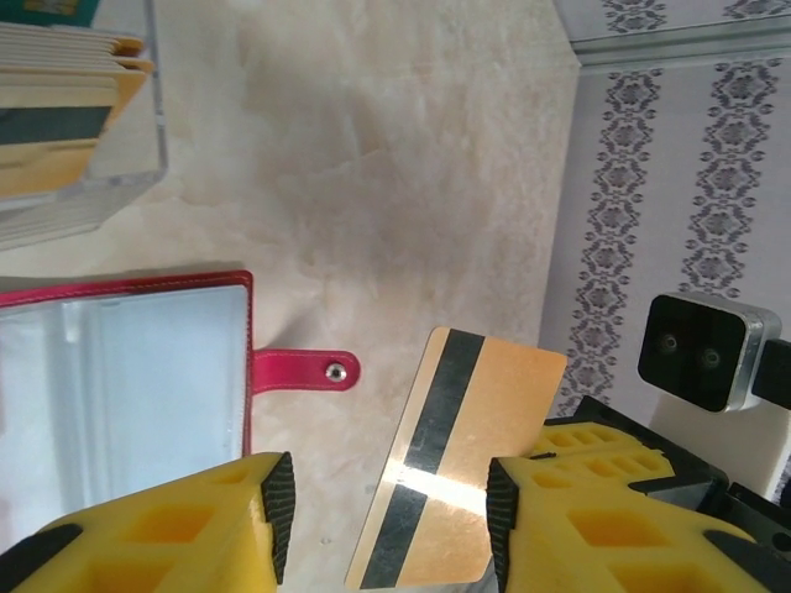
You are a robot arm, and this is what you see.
If the jaws kept going straight ahead, would they pass within 2 cm of the tan credit card at (478,402)? Yes or no?
No
